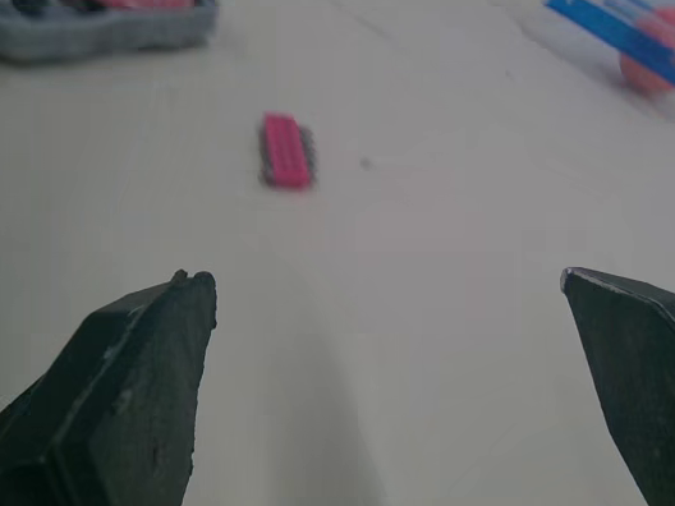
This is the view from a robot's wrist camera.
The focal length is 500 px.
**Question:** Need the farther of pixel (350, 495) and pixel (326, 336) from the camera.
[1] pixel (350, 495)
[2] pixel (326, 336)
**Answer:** 2

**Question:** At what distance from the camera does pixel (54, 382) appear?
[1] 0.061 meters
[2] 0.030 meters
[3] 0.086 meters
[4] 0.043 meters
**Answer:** 1

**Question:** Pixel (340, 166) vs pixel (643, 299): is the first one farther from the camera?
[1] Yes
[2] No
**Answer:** 1

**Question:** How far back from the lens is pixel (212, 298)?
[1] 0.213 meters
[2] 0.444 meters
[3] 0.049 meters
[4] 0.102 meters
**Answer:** 4

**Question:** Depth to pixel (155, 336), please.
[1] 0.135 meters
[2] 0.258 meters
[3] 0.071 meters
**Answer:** 3

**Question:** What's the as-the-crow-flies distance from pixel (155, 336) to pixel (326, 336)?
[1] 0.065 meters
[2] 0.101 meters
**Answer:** 2

